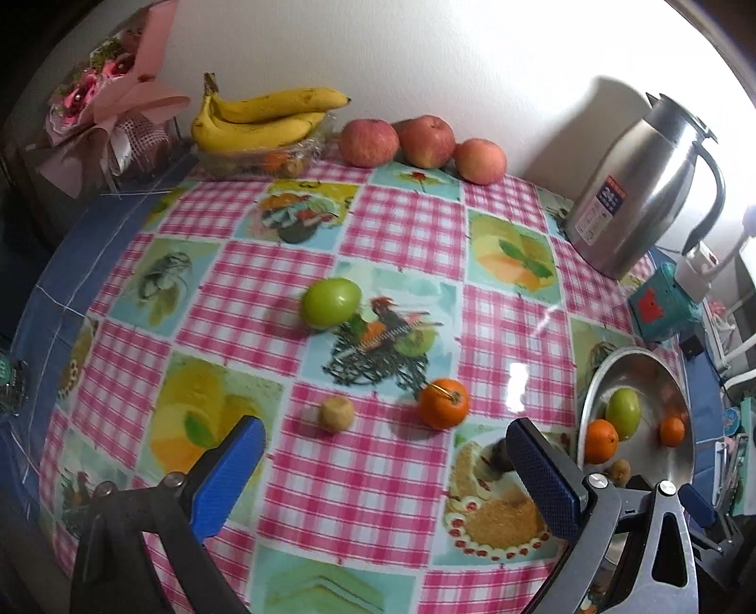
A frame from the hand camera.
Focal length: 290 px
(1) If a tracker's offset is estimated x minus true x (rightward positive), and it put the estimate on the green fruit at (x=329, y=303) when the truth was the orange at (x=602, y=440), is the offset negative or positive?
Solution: negative
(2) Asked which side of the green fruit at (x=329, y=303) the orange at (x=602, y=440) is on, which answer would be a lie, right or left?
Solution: left
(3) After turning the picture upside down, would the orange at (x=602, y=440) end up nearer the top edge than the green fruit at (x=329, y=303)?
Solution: yes
